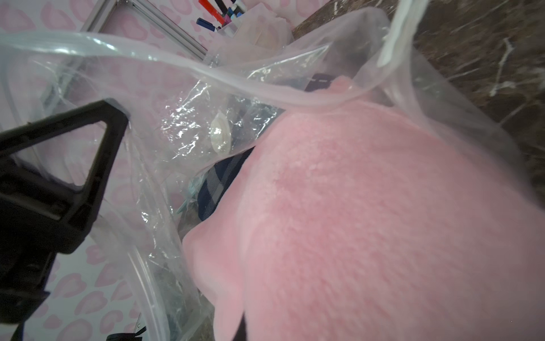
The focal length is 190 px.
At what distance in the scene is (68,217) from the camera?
4.25 inches

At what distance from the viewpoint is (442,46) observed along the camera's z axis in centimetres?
21.3

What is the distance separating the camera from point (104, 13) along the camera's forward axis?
0.53 meters

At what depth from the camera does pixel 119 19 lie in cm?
57.5

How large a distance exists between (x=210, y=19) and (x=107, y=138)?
0.63 m

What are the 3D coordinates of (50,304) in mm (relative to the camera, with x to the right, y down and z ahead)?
(-578, 327, 500)

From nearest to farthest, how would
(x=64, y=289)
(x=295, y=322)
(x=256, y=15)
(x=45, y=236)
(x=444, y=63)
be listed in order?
(x=295, y=322) → (x=45, y=236) → (x=444, y=63) → (x=256, y=15) → (x=64, y=289)

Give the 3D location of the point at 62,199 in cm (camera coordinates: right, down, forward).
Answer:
(-12.1, 1.5, 11.0)

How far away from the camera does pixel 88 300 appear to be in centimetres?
54.6

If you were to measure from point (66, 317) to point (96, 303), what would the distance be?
6.1 cm

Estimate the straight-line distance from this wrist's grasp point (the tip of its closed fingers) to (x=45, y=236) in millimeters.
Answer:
123

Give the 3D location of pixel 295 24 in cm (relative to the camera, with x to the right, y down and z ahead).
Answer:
(6.9, -36.5, 51.0)

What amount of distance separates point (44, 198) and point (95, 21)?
676mm

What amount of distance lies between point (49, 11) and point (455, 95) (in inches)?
34.18

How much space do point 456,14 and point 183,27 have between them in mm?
725

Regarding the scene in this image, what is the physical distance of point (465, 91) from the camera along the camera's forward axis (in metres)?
0.18

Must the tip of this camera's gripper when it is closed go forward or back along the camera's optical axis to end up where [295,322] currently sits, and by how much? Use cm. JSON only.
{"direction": "back", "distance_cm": 3.3}

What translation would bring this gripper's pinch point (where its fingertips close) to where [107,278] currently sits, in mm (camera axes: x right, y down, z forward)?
(-489, 250, 475)

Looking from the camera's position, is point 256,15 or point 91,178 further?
point 256,15

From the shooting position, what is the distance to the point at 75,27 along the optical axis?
0.52 metres

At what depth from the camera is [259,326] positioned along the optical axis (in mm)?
62

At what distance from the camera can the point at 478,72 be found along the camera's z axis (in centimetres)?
18.1

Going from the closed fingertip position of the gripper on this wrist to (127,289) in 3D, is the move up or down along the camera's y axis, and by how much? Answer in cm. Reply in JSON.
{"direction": "down", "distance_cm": 29.7}

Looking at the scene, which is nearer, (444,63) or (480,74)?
(480,74)

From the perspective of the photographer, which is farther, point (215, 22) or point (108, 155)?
point (215, 22)

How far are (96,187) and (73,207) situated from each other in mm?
15

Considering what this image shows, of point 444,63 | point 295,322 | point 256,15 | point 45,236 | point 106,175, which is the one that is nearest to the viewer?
point 295,322
